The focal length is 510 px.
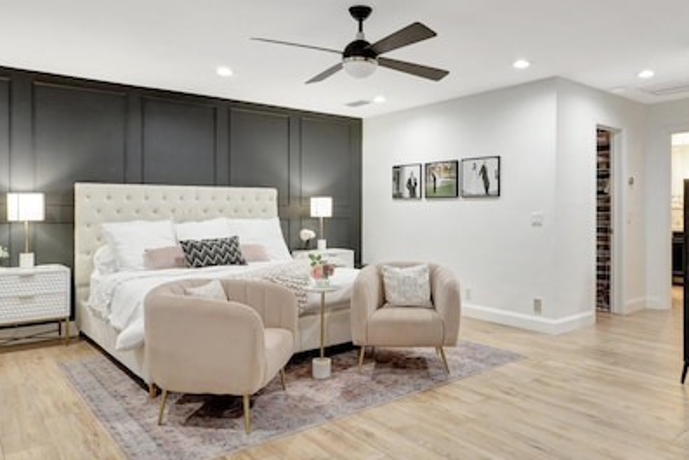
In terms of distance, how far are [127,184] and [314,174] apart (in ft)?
7.95

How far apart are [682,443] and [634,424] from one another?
29 centimetres

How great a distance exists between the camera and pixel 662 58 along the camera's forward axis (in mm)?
4243

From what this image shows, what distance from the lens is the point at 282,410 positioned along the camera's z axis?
11.0ft

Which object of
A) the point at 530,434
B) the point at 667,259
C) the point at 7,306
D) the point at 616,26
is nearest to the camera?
the point at 530,434

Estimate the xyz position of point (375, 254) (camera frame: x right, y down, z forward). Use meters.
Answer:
(0.48, 0.35, 7.38)

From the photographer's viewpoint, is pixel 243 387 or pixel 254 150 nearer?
pixel 243 387

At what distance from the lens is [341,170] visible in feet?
24.3

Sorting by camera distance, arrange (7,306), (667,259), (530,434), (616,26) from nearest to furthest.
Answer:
1. (530,434)
2. (616,26)
3. (7,306)
4. (667,259)

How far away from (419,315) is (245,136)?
12.0 ft

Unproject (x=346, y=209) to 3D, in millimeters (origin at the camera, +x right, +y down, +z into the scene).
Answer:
(57, -309, 7455)

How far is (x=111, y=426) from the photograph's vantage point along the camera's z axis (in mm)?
3238

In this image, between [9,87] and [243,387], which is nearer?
[243,387]

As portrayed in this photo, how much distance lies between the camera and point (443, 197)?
627cm

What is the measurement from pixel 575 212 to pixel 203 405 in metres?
4.05

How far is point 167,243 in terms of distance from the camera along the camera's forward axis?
5257 mm

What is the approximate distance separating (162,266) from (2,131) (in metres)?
2.02

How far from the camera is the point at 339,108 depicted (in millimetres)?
6860

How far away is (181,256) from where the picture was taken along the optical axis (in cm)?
508

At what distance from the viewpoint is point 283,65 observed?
4.78 meters

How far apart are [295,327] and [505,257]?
2846mm

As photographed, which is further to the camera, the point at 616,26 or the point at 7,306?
the point at 7,306

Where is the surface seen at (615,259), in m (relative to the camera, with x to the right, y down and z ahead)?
(3.36, 0.36, 5.99)
